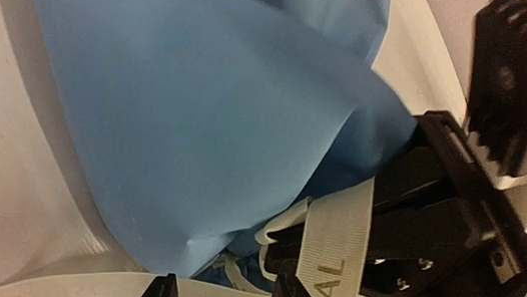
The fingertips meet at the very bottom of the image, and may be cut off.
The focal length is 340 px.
The paper at (198, 101) lies to the gripper's left.
Along the tool axis, the paper at (198, 101) sits beyond the tool tip by fifty-two millimetres.
